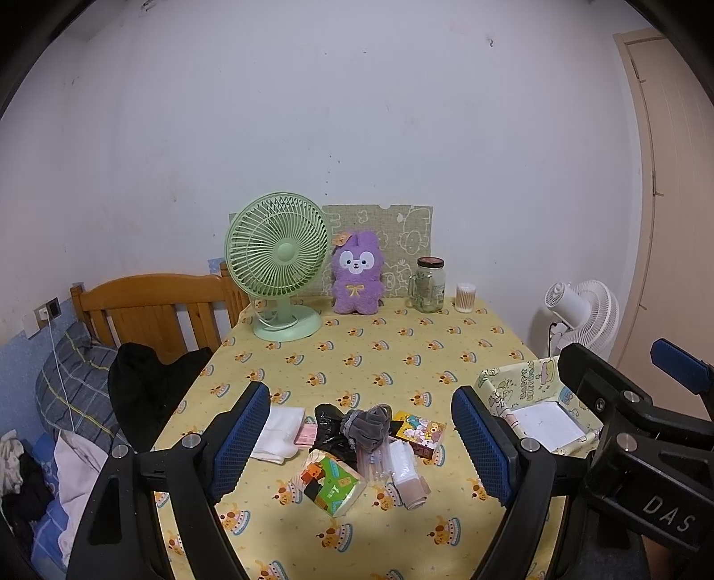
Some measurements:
<question>Is the width of the purple plush toy at [358, 288] above 2 inches?</question>
<answer>yes</answer>
<question>Compare the depth of the green fan at [276, 240] and the rough green board at [402, 228]. Which is farther?</question>
<answer>the rough green board</answer>
<question>What's the camera's distance to the black plastic bag at [328, 440] in inches? Roughly is fine.</question>
<answer>12 inches</answer>
<question>If you measured the purple plush toy at [358, 288] with a tape, what would you get along its longest side in inches? Roughly is fine.</question>
<answer>9 inches</answer>
